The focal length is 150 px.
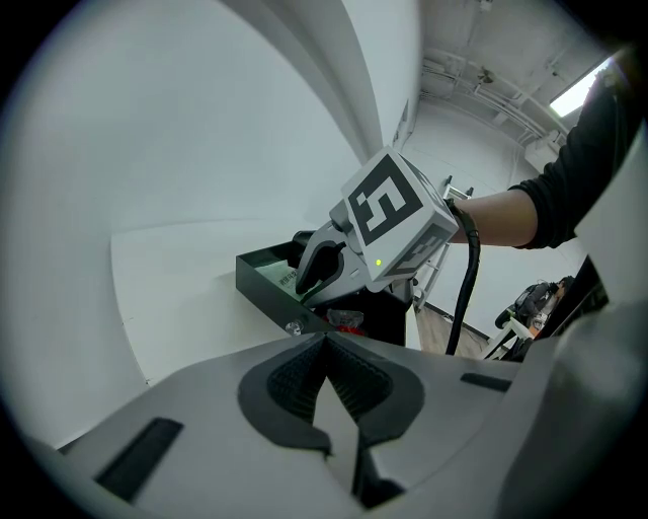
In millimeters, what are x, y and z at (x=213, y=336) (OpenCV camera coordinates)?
(-123, 87, 137)

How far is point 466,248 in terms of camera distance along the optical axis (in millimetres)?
1844

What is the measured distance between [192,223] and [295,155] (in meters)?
0.472

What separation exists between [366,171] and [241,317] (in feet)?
0.697

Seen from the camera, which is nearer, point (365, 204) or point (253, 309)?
point (365, 204)

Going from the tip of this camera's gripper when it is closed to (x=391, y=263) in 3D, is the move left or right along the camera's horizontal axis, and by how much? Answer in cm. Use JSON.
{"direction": "right", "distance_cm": 3.7}

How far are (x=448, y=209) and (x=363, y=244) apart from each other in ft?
0.255

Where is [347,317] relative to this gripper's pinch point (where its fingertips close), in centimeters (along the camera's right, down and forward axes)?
(2.7, 3.6, 10.7)

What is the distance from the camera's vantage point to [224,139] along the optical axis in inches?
11.91

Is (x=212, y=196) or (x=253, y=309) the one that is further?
(x=212, y=196)

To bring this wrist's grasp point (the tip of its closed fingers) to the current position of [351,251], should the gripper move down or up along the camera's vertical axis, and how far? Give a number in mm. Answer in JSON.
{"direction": "up", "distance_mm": 60}

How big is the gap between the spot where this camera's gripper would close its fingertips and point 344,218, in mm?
94

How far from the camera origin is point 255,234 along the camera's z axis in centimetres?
42.4

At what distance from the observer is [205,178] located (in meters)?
0.317

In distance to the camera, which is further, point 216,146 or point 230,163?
point 230,163

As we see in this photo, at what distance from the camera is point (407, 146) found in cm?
186.7

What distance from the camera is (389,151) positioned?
0.301 feet

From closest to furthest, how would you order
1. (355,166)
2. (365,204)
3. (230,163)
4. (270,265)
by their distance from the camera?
1. (365,204)
2. (270,265)
3. (230,163)
4. (355,166)

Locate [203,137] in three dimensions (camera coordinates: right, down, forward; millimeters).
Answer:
(-293, -292, 253)

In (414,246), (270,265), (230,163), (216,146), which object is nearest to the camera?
(414,246)

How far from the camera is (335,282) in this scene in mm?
170

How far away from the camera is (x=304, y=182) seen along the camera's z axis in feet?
2.376

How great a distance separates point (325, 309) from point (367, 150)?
153.7 centimetres

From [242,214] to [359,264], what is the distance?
0.497 meters

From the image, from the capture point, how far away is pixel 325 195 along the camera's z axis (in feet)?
3.254

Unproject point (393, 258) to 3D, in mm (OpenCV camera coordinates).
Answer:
(45, 1, 94)

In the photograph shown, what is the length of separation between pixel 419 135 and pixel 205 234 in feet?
9.604
